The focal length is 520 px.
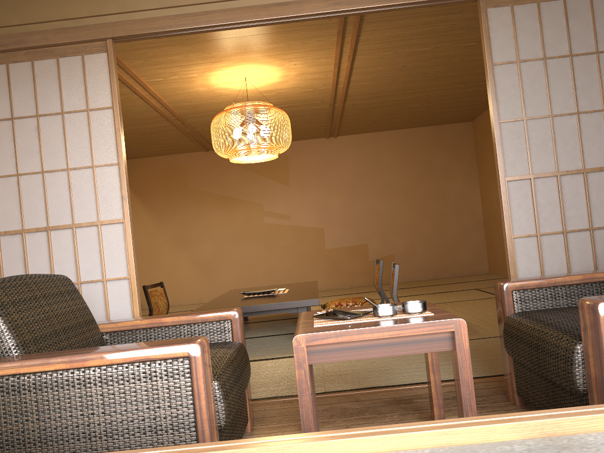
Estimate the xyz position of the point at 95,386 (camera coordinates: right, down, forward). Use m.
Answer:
(-0.59, 0.43, 1.50)

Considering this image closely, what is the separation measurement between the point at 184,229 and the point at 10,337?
7088mm

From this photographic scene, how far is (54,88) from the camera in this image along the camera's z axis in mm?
3639

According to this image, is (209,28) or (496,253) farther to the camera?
(496,253)

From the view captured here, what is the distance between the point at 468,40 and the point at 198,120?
3393 millimetres

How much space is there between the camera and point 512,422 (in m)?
0.98

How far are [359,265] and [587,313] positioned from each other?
277 inches

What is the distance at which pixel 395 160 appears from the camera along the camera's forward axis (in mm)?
8580

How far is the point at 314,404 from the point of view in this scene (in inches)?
81.9

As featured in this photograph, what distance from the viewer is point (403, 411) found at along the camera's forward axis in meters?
2.30

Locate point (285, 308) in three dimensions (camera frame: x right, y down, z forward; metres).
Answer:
(-0.13, 0.57, 4.14)

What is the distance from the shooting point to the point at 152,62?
4571 mm

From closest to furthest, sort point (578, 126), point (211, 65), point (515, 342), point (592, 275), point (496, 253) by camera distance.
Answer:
point (515, 342), point (592, 275), point (578, 126), point (211, 65), point (496, 253)

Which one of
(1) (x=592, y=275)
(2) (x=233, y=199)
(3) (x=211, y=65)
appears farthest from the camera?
(2) (x=233, y=199)

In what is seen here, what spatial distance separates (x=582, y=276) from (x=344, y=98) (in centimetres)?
453

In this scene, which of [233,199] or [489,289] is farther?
[233,199]

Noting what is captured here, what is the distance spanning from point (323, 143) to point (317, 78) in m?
3.15

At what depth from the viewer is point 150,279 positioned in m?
8.66

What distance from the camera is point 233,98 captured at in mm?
5894

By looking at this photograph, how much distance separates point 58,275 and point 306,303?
2142mm

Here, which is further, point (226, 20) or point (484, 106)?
point (484, 106)

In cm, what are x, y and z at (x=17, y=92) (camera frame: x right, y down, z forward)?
(-206, -105, 378)

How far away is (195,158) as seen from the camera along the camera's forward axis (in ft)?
28.4
